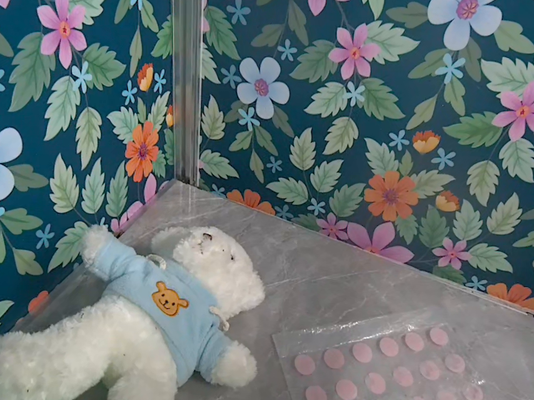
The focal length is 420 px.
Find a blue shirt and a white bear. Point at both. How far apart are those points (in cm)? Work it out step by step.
Blue shirt: pixel (167, 292), depth ~ 44.5 cm
White bear: pixel (146, 334), depth ~ 41.7 cm
Gap in the image plane ~ 3.8 cm
Depth gap = 44.5 - 41.7 = 2.8 cm
Distance = sqrt(gap in the image plane**2 + depth gap**2) = sqrt(3.8**2 + 2.8**2) = 4.7 cm
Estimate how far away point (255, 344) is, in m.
0.530
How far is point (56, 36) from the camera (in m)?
0.438
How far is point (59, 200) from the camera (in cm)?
51.7
